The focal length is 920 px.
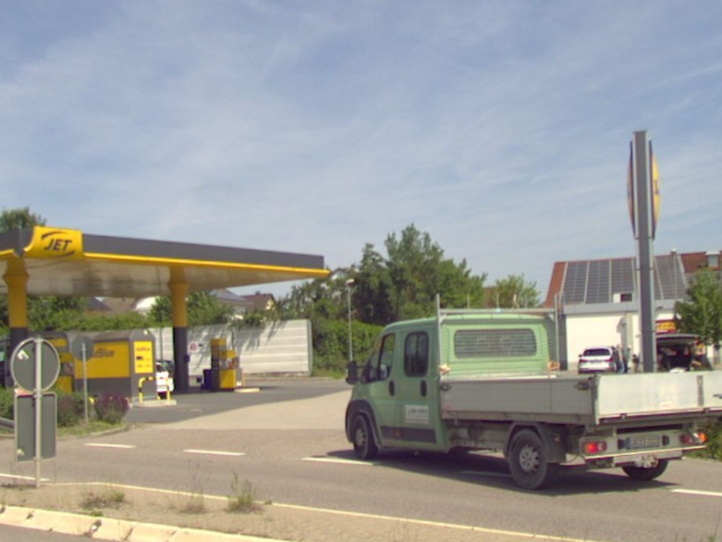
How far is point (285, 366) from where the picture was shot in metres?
55.9

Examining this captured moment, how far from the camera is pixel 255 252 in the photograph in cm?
3922

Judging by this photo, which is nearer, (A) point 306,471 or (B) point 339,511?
(B) point 339,511

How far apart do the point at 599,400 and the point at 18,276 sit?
29.3 meters

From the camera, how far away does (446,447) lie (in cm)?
1241

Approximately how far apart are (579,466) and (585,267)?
72.0m

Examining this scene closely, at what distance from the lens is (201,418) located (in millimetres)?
26993

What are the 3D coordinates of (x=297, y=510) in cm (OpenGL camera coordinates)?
(-61, -219, -853)

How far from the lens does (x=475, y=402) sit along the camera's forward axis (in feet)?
38.6

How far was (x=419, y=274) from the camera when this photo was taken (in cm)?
7894

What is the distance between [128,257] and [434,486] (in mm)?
24527

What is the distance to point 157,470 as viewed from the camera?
13.8m

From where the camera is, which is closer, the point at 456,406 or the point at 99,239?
the point at 456,406

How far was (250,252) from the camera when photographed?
129ft

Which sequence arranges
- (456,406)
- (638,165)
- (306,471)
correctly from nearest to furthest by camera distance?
(456,406) → (306,471) → (638,165)

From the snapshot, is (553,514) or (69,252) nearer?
(553,514)

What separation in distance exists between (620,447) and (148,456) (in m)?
9.05

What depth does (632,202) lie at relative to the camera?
1975cm

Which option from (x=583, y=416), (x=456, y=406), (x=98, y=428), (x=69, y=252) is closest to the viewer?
(x=583, y=416)

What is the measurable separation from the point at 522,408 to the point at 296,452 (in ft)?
20.3

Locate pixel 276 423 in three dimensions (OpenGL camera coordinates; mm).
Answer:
(-2262, -3948, -24393)

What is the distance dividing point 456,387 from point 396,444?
1.70m

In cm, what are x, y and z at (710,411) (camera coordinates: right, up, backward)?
(380, -150, -1023)
